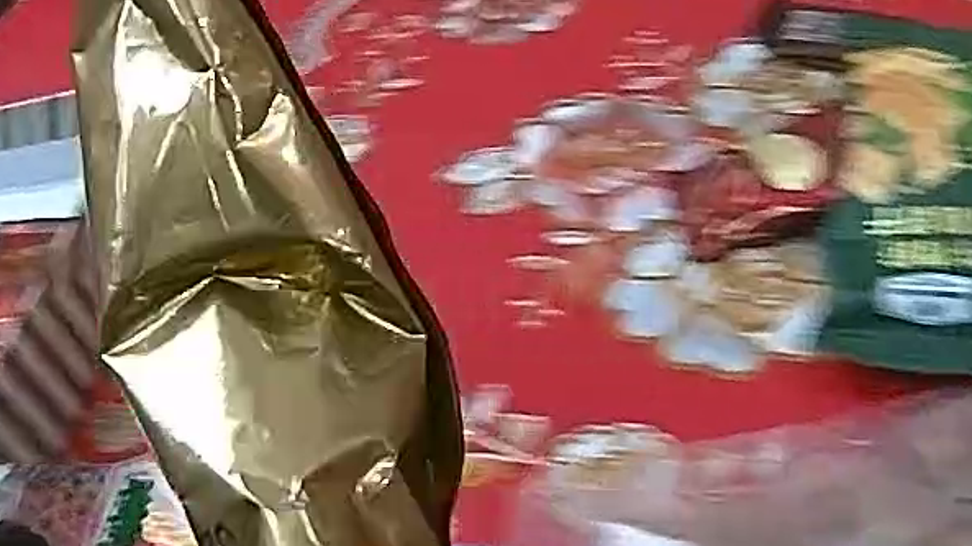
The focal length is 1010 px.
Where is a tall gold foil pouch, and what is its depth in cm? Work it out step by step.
Pixel: (279, 361)
Edges: (190, 522), (458, 419)
Size in pixels = sqrt((458 - 190)^2 + (522 - 419)^2) = 287 px
Real size ≈ 3.2 cm
Depth = focal length * real size / size in pixels = 1010 * 3.2 / 287 = 11.3 cm
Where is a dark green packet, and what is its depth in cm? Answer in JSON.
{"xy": [926, 228], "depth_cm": 19.3}
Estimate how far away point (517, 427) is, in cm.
22.6
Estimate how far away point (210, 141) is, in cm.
10.7
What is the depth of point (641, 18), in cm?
30.8
